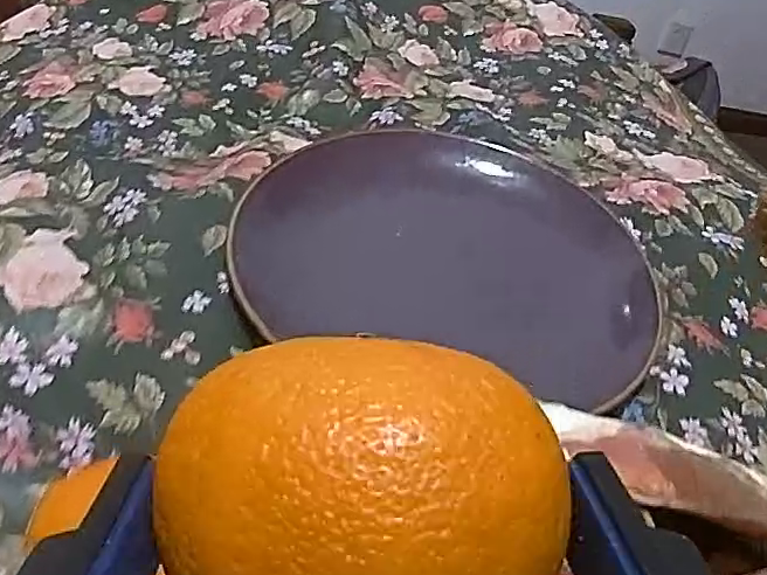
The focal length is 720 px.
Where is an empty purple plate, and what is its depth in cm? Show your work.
Pixel: (446, 253)
Edges: (234, 211), (662, 303)
Size in pixels = √((662 - 234)² + (303 - 211)²) = 438 px
True size ≈ 19.8 cm
Depth = focal length × true size / size in pixels = 720 × 19.8 / 438 = 32.5 cm
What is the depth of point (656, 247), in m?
0.37
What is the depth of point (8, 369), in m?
0.24
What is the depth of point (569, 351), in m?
0.29
